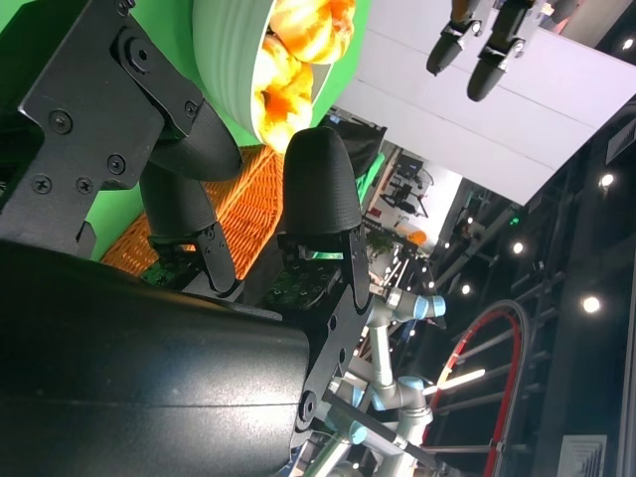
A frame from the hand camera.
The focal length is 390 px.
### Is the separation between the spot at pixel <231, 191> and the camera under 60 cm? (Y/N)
Y

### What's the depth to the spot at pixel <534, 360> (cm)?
Around 389.2 cm

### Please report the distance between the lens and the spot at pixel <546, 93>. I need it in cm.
Around 224.8 cm

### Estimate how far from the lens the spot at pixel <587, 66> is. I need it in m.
Around 2.075 m

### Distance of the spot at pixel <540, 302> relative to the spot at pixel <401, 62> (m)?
Around 3.039 m

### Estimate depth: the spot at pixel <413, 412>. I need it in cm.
Around 152.8 cm

